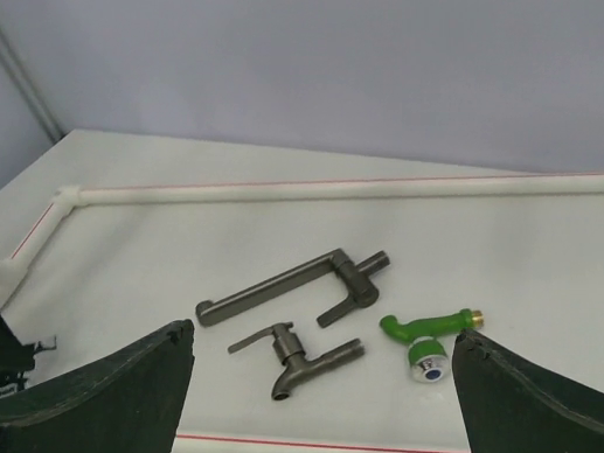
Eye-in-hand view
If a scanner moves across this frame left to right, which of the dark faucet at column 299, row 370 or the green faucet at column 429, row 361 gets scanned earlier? the dark faucet
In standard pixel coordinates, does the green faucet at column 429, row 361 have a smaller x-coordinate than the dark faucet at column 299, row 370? no
